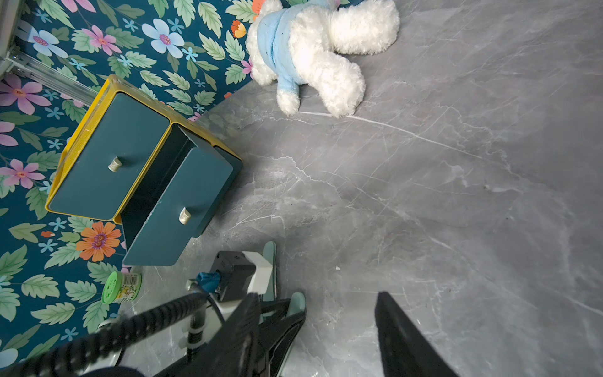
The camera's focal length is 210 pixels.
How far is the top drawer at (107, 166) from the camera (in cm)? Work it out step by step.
True size: about 18.1 cm
Opposite edges: (78, 215), (145, 106)
Size in the image = sqrt((145 - 78)^2 + (215 - 106)^2) = 128 px
Distance = focal length * true size / size in the image = 210 * 18.1 / 128 = 29.7 cm
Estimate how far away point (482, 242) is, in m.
0.204
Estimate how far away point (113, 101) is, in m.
0.288
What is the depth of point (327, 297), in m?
0.265
